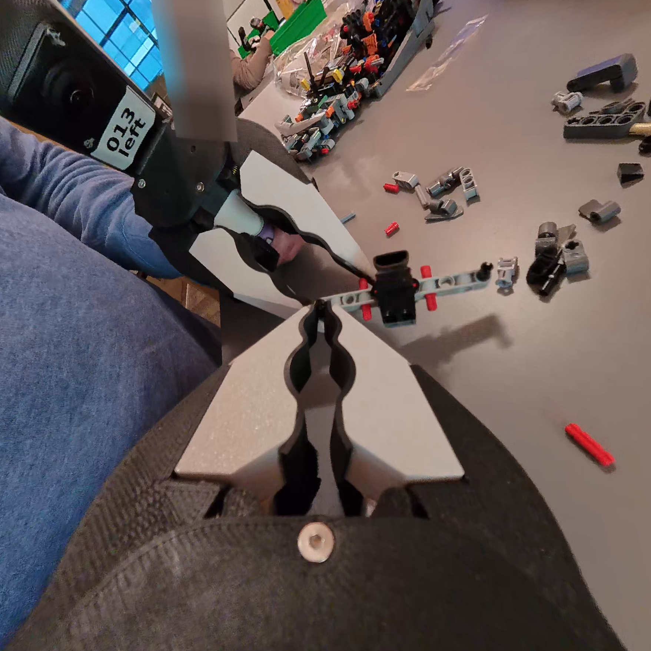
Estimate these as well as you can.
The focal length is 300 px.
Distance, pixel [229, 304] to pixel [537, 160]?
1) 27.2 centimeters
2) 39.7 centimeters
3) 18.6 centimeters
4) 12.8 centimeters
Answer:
1
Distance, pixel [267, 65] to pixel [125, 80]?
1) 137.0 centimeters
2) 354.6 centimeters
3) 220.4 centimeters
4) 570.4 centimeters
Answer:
3
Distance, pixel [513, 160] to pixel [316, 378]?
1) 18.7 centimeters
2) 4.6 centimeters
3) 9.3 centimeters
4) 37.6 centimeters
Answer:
1
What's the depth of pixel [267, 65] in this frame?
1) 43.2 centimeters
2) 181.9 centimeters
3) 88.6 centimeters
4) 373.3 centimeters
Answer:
2
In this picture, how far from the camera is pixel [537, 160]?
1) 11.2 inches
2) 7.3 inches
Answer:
2
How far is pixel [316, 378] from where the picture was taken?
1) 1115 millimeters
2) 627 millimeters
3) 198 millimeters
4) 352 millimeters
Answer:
3
